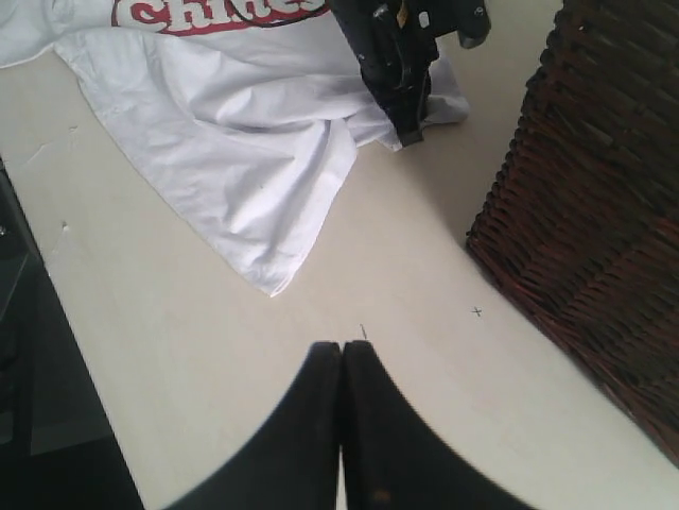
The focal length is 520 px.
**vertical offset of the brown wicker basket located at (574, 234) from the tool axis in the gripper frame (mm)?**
52 mm down

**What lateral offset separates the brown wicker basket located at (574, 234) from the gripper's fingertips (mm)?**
163 mm right

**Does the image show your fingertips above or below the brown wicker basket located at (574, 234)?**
below

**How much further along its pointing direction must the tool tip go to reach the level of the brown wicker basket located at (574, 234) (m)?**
0.24 m

